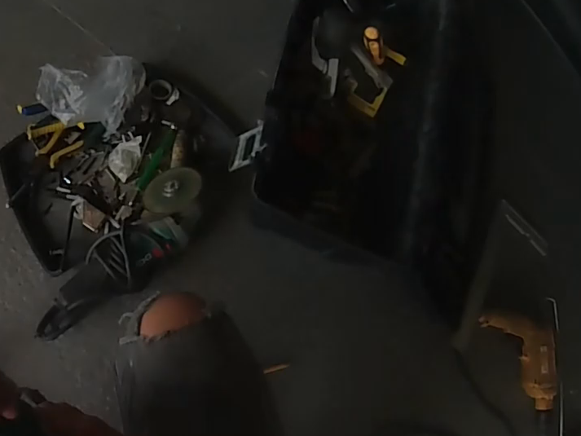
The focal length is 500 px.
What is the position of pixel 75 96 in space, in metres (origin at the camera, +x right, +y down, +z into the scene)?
(-0.284, -0.181, 0.639)

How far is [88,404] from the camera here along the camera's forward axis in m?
0.69

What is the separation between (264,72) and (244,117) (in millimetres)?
112

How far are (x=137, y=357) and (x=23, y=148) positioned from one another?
0.45 m

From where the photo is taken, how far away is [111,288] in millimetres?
674

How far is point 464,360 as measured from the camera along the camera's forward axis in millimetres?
909

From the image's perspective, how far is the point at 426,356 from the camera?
35.07 inches

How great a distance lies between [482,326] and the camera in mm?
926

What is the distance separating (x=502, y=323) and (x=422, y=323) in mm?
199

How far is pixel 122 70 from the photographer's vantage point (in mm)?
725

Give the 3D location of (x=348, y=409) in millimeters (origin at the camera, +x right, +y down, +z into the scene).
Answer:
(111, 320, 817)

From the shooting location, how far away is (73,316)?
0.66 metres

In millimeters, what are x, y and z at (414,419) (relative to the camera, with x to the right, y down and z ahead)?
(249, 353, 864)

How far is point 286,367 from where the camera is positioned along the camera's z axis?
2.578ft

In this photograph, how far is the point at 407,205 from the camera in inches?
30.36
